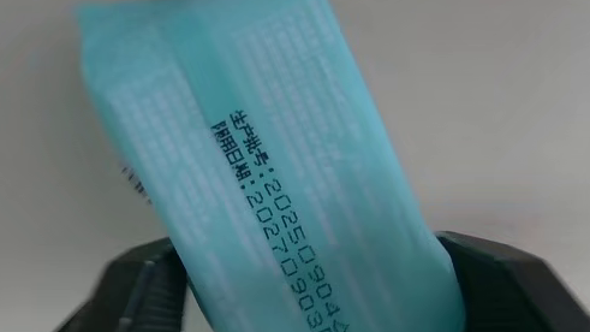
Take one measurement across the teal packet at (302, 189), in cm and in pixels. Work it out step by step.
Actual size: about 4.1 cm
Edges: (176, 249), (391, 147)
Size in pixels = sqrt((391 - 176)^2 + (249 - 147)^2) = 238 px
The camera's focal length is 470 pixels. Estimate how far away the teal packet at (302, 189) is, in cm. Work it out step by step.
Distance = focal length * actual size / size in pixels = 470 * 4.1 / 238 = 8.1 cm
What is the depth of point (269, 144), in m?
0.080
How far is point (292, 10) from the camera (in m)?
0.078
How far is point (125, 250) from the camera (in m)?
0.095
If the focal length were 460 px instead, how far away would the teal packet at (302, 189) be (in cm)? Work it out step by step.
Distance = focal length * actual size / size in pixels = 460 * 4.1 / 238 = 7.9 cm
